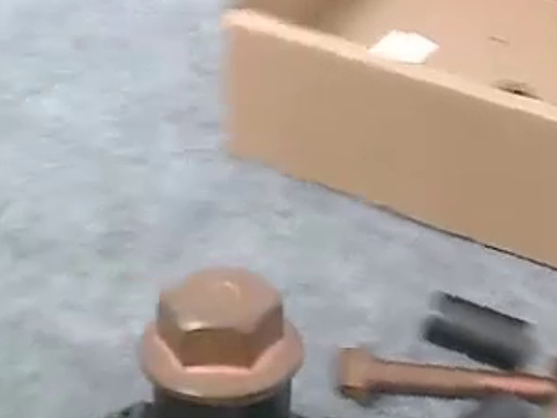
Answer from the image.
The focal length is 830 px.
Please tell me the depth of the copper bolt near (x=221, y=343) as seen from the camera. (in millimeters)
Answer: The copper bolt near (x=221, y=343) is at a depth of 102 millimeters.
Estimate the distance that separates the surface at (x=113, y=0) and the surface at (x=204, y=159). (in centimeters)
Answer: Taking depth into account, the surface at (x=113, y=0) and the surface at (x=204, y=159) are 12.2 centimeters apart.
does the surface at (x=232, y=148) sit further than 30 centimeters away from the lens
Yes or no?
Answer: yes
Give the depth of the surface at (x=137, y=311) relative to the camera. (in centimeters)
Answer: In this image, the depth of the surface at (x=137, y=311) is roughly 30.6 centimeters.
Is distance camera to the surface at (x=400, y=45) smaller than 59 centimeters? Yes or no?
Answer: yes
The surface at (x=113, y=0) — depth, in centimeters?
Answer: The surface at (x=113, y=0) has a depth from the camera of 43.4 centimeters.
